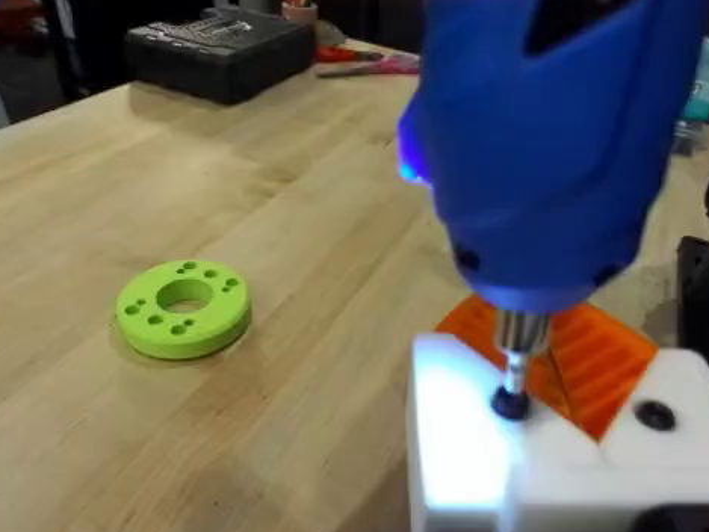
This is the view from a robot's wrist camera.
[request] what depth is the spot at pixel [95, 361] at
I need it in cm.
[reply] 36.7 centimeters or so.
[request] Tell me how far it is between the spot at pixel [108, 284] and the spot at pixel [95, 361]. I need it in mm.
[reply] About 80 millimeters apart.
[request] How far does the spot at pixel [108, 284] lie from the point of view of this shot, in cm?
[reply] The camera is 42.9 centimeters from the spot at pixel [108, 284].
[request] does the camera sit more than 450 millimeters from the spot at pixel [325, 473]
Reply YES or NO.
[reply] NO
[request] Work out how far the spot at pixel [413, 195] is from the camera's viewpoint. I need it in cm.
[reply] The spot at pixel [413, 195] sits about 57.3 centimeters away.
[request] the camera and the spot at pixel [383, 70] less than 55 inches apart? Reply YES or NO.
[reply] YES
